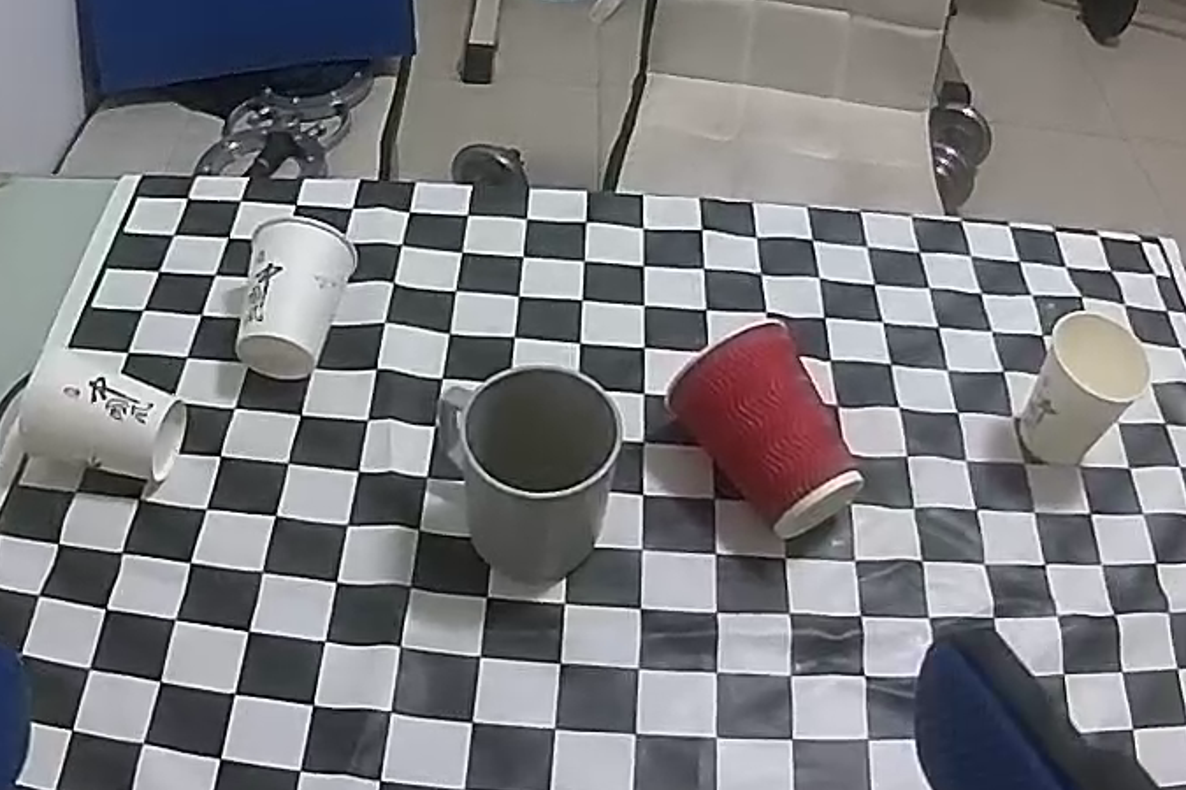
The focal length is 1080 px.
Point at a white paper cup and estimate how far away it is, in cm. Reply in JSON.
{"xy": [1097, 369], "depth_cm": 59.6}
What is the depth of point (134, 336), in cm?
73.5
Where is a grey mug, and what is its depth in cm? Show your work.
Pixel: (531, 441)
Edges: (515, 369), (569, 573)
Size in the image = sqrt((569 - 515)^2 + (573 - 369)^2) = 211 px
True size ≈ 11.8 cm
Distance = focal length * true size / size in the image = 1080 * 11.8 / 211 = 60.4 cm
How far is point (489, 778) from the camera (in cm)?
52.9
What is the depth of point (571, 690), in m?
0.561
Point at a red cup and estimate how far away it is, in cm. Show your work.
Pixel: (745, 401)
Edges: (715, 344), (815, 528)
Size in the image = sqrt((815 - 715)^2 + (528 - 344)^2) = 209 px
True size ≈ 12.1 cm
Distance = focal length * true size / size in the image = 1080 * 12.1 / 209 = 62.5 cm
